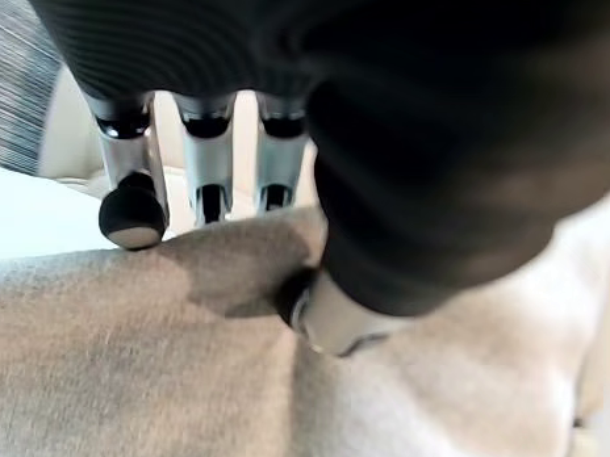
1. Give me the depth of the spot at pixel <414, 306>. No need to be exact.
The camera is separated from the spot at pixel <414, 306> by 8 centimetres.
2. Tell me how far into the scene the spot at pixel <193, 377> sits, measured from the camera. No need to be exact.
The spot at pixel <193, 377> is at a depth of 10 centimetres.
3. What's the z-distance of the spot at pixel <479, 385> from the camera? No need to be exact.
Along the camera's viewing axis, the spot at pixel <479, 385> is 12 centimetres out.
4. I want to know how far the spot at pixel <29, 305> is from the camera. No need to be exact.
The depth of the spot at pixel <29, 305> is 10 centimetres.
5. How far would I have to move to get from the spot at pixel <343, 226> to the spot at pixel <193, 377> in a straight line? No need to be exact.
Straight-line distance, the spot at pixel <343, 226> to the spot at pixel <193, 377>: 6 centimetres.
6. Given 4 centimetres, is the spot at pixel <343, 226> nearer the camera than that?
no
